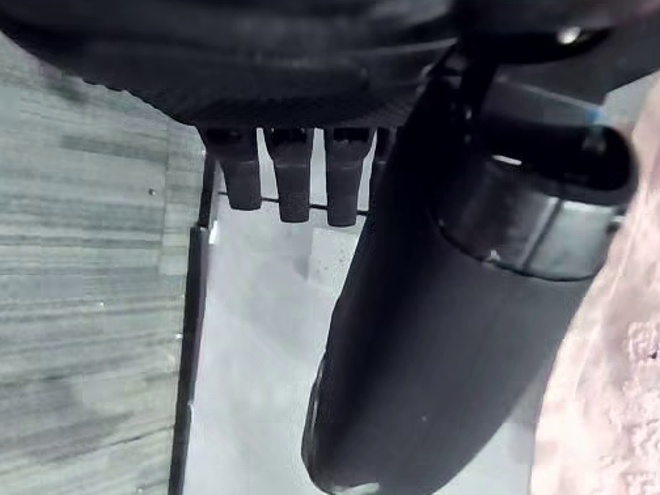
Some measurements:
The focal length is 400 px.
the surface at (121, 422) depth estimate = 31.0 in
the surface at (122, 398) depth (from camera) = 30.7 in
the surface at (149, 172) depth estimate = 28.9 in
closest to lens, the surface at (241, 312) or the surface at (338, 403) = the surface at (338, 403)
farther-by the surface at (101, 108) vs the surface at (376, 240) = 23.6 in
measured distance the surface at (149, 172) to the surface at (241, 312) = 12.0 in
